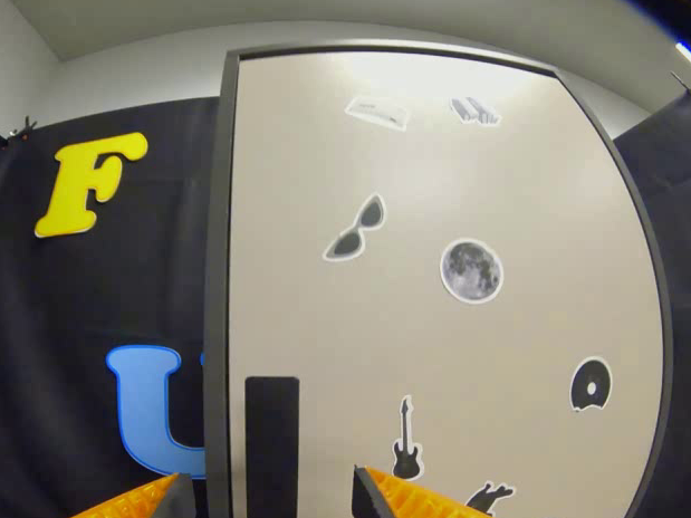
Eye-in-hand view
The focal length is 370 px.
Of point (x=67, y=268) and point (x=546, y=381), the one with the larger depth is point (x=67, y=268).
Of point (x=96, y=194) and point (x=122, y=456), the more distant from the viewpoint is point (x=96, y=194).
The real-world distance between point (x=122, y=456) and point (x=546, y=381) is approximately 0.669 m.
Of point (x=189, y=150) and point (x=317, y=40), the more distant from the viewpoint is point (x=189, y=150).
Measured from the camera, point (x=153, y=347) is 0.545 m away.
